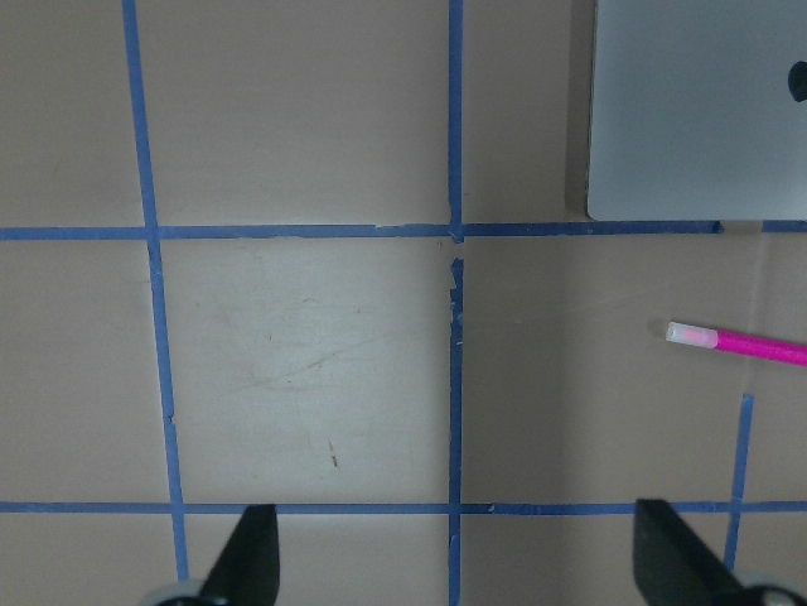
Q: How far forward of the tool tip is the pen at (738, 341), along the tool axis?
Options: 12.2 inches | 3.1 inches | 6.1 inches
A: 12.2 inches
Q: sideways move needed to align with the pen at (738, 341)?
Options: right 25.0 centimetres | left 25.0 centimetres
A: right 25.0 centimetres
